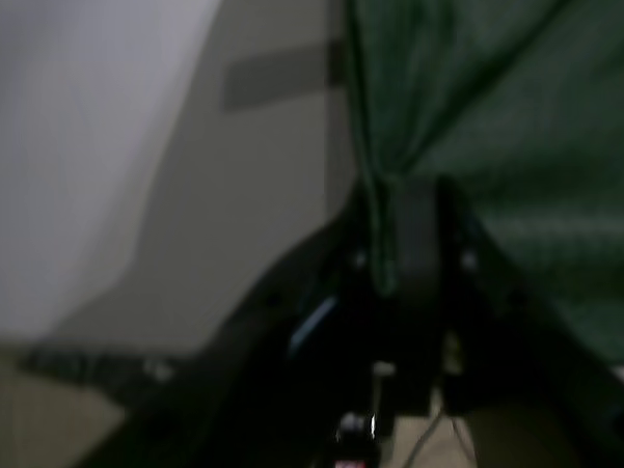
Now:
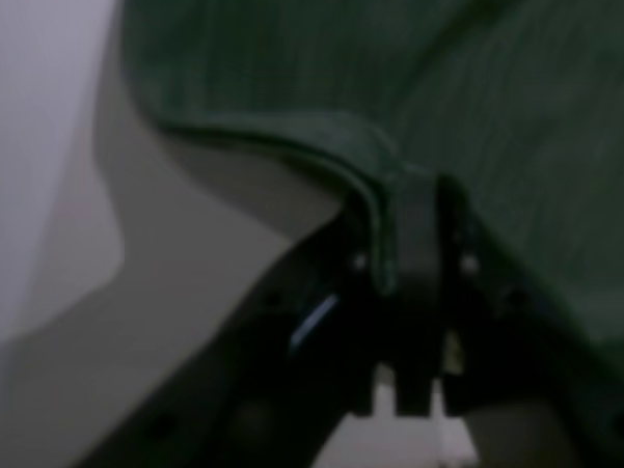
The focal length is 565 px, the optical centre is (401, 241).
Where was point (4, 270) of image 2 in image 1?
[179, 108]
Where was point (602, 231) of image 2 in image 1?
out of view
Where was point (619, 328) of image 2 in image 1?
out of view
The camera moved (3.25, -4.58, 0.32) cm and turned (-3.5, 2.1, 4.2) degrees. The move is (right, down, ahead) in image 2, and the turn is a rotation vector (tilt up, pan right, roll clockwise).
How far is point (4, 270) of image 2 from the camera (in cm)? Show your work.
In image 1: (179, 108)
Lens distortion: small
Corrected for the turn = (179, 108) rotated by (3.5, -2.1, -4.2) degrees = (140, 87)
Disparity in y = 87 - 270 = -183 px
Pixels from centre = 87 - 241 = -154 px
Depth = (focal length * move down - pixels from centre * move ahead) / disparity = (565 * (-4.58) - (-154) * 0.32) / (-183) = (-2587.7 - (-49.28)) / (-183) = -2538.42 / (-183) = 13.9 cm
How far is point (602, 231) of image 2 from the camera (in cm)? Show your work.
In image 1: out of view, so can't triangulate
Estimated depth ~ 18.9 cm
